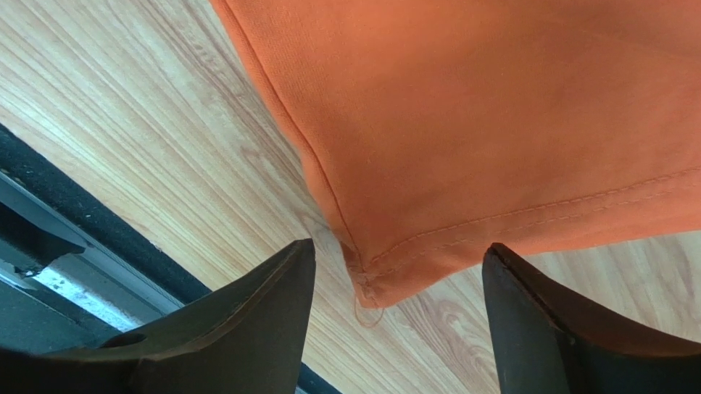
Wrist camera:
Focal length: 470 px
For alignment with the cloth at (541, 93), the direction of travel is right.
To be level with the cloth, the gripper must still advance two centimetres.
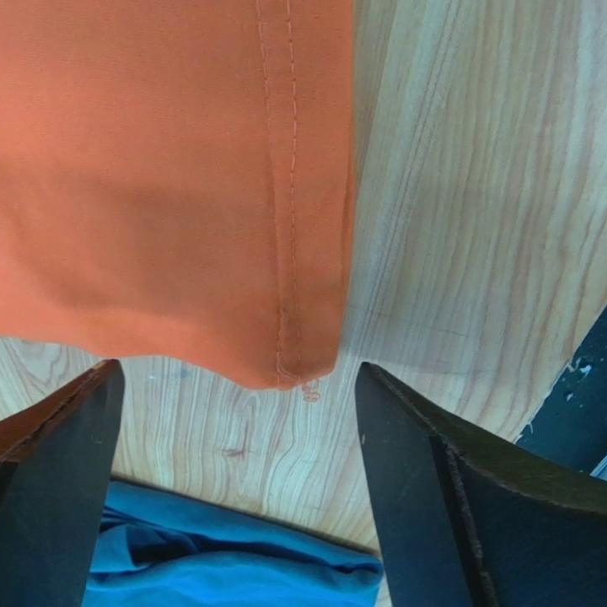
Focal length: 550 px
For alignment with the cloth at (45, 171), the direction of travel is left.
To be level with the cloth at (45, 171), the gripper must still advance four centimetres.
